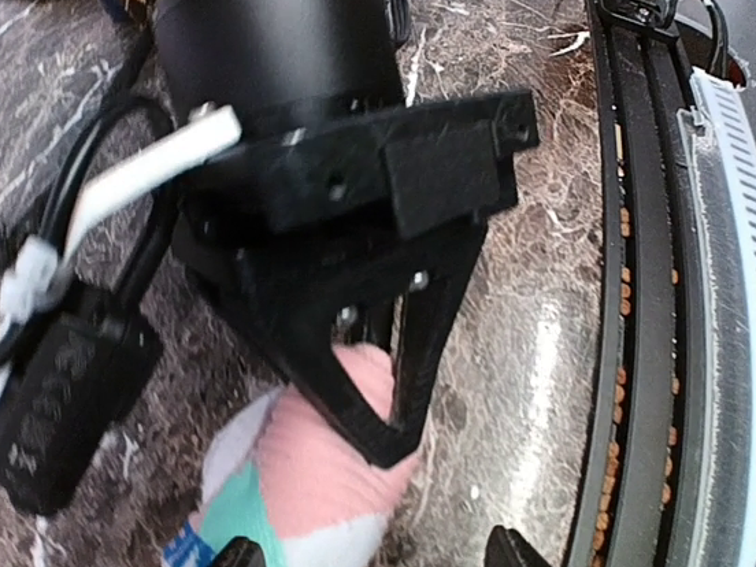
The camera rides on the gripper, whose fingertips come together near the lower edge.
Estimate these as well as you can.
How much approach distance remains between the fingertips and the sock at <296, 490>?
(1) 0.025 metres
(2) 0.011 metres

1

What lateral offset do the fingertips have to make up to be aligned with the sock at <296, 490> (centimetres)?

2.0 centimetres to the left

